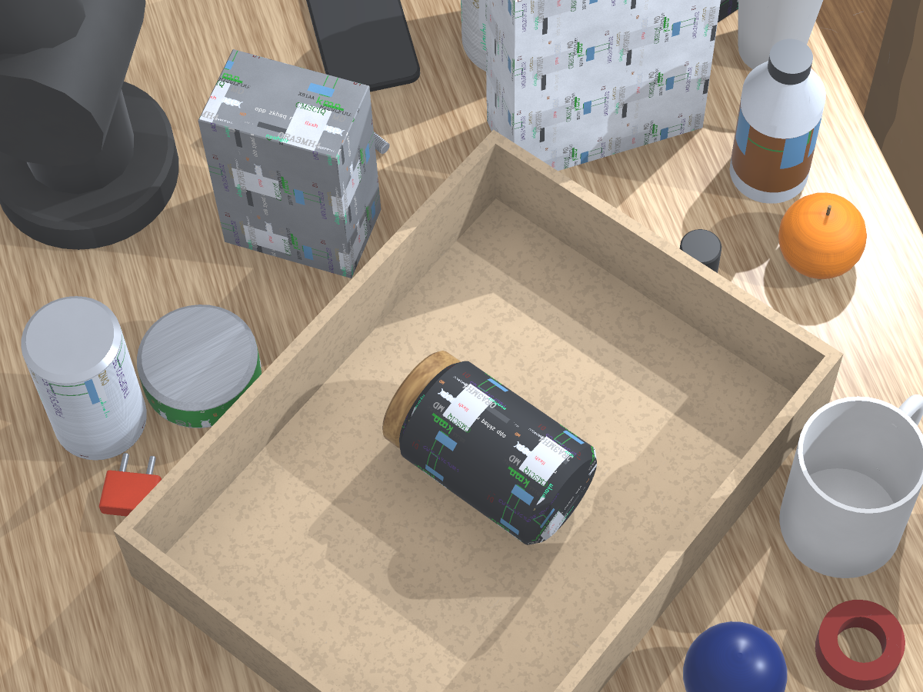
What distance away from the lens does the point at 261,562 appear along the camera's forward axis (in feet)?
4.72

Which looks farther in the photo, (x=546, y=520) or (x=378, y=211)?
(x=378, y=211)

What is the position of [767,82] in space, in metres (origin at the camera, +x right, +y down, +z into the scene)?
(0.214, -0.184, 1.480)

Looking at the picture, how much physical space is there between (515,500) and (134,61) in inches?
20.02

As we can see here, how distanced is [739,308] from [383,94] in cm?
34.9

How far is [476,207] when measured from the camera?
1.56 metres

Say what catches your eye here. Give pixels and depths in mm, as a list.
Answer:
- mug [857,474]: 1461 mm
- charger [126,488]: 1455 mm

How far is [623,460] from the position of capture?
4.823 ft

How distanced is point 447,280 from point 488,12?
197 mm

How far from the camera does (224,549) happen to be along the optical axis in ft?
4.73

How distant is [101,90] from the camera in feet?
4.69

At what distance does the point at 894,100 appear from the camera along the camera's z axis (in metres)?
2.16

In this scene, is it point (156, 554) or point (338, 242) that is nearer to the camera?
point (156, 554)

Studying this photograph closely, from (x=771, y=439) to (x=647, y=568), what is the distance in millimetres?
124

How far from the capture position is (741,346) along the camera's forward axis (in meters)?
1.49

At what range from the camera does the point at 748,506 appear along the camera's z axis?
4.773 ft

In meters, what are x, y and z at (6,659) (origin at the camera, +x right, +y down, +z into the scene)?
(-0.304, 0.209, 1.410)
